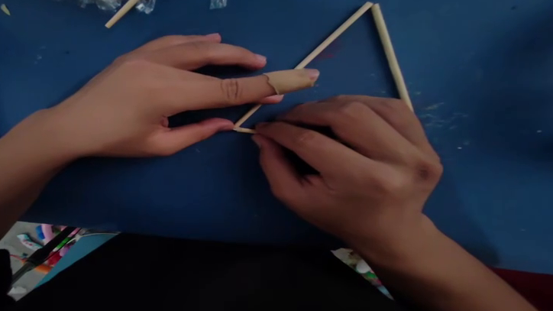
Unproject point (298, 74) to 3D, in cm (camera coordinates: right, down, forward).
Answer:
(1.0, -5.7, 14.3)

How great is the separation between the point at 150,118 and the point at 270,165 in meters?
0.100

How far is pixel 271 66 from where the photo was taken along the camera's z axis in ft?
0.621

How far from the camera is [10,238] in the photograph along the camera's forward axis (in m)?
1.052

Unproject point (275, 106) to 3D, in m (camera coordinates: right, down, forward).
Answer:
(-0.001, -0.050, 0.202)

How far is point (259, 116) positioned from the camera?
0.202m

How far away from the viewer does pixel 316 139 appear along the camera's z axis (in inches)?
6.52

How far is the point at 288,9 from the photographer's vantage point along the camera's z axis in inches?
7.13

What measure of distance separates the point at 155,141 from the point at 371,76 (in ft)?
0.551

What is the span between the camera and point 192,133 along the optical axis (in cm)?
16.8

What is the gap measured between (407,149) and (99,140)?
0.567 feet

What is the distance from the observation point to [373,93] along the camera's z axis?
22.0 cm

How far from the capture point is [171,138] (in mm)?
156

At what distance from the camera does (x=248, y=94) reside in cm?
13.9

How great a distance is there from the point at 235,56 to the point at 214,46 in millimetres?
17

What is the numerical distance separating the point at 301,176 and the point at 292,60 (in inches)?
4.33

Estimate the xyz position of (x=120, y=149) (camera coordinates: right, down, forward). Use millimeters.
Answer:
(-97, -5, 138)
